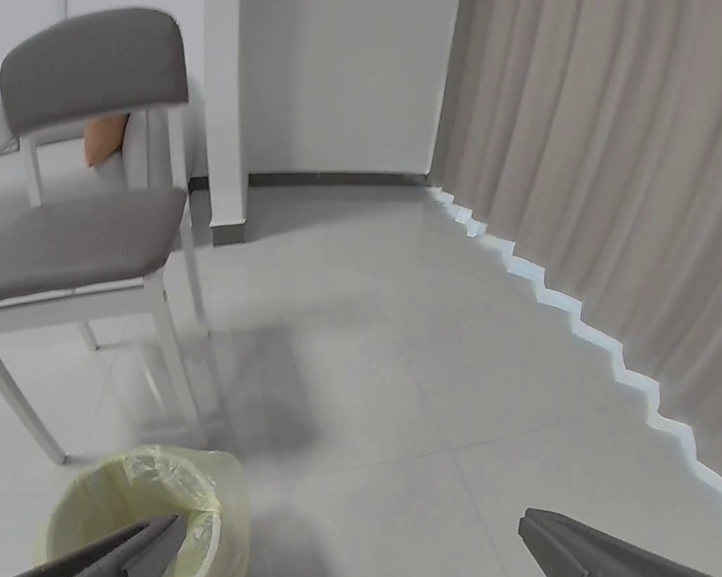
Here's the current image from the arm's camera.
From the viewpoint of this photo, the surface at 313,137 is 79 in away.
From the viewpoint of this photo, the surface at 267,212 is 70 in away.
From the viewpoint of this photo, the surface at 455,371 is 37 in away.
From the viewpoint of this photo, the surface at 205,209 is 70 in away.
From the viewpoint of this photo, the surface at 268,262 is 53 in away.
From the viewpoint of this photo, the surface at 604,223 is 44 in away.
